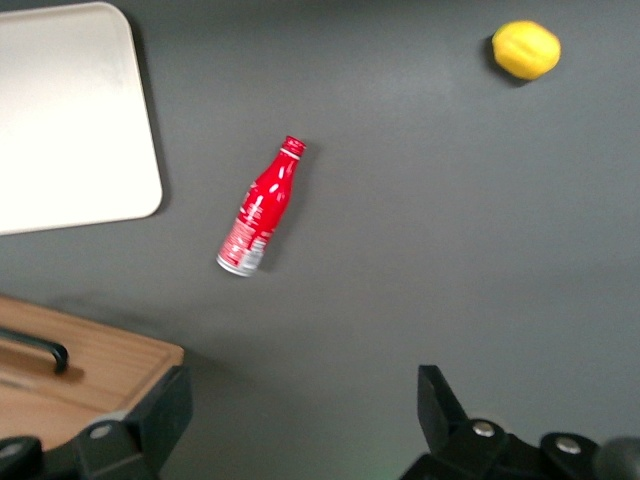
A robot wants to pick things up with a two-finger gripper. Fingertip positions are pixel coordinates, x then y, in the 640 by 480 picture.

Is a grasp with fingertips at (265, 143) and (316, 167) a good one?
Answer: No

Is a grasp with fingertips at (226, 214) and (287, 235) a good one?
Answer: Yes

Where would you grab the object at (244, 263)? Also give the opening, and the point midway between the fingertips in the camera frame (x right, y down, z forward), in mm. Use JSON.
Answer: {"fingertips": [[240, 192], [290, 217]], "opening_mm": 72, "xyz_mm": [-76, -46, 501]}

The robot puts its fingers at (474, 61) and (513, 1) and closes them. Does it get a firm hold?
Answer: No

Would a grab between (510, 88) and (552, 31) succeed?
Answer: Yes

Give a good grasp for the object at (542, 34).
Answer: [[490, 31], [547, 74]]

